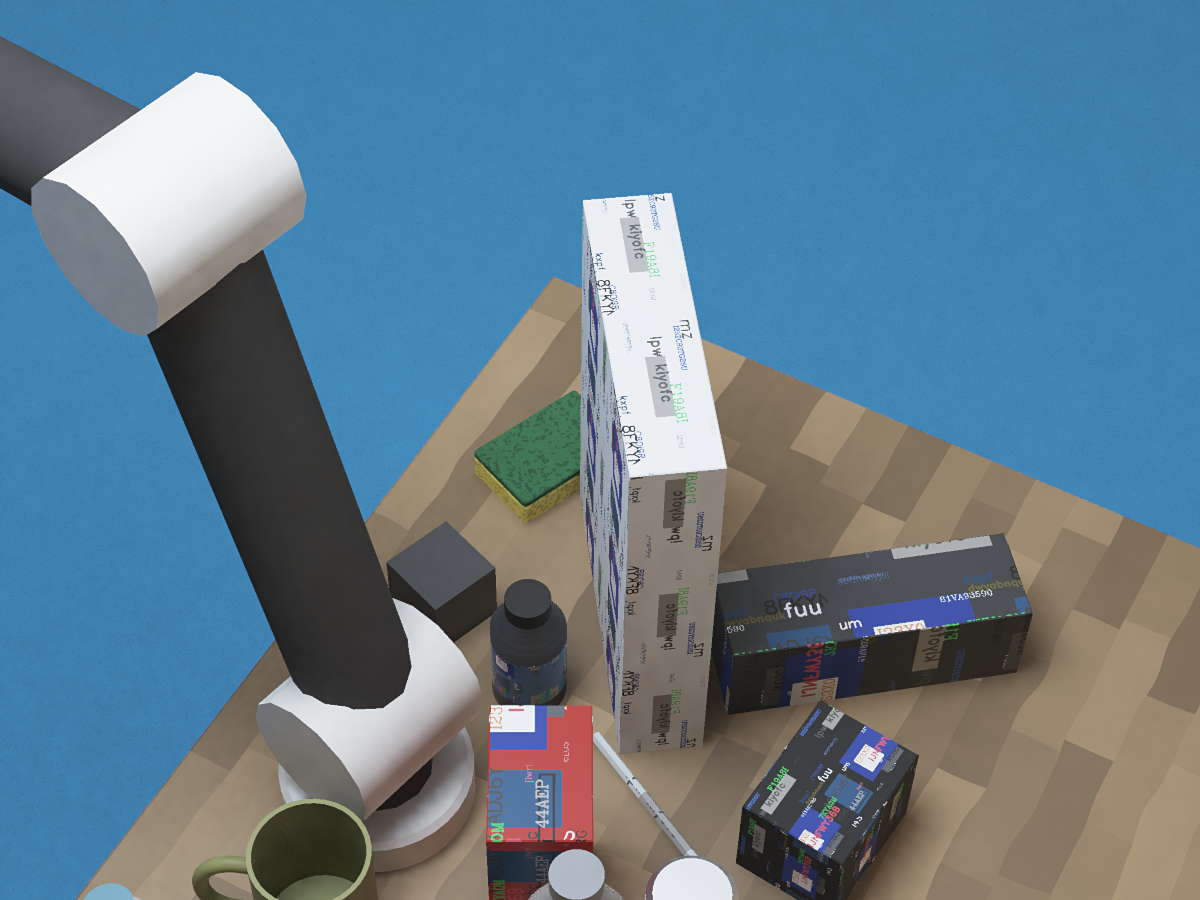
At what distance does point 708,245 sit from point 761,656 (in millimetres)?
1370

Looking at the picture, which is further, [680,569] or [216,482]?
[680,569]

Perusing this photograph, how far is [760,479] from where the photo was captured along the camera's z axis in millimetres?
1703

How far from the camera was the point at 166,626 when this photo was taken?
2.501 meters

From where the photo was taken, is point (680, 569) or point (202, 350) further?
point (680, 569)

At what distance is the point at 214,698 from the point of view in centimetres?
244.7

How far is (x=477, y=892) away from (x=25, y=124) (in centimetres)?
56.1

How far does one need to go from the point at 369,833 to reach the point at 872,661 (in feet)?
1.128

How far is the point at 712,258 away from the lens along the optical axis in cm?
283.5

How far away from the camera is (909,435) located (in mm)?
1729

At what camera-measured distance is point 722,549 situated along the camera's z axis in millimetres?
1664

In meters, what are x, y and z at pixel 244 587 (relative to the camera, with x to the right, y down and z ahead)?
(-0.376, 0.145, 2.533)

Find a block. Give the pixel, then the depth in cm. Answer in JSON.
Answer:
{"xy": [445, 581], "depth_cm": 158.2}

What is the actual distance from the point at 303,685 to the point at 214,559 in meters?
1.165

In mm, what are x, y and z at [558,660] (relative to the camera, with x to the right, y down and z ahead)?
(-27, 135, 1541)

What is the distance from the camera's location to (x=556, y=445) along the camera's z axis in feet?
5.533

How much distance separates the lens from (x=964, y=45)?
3.071 metres

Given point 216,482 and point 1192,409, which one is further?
point 1192,409
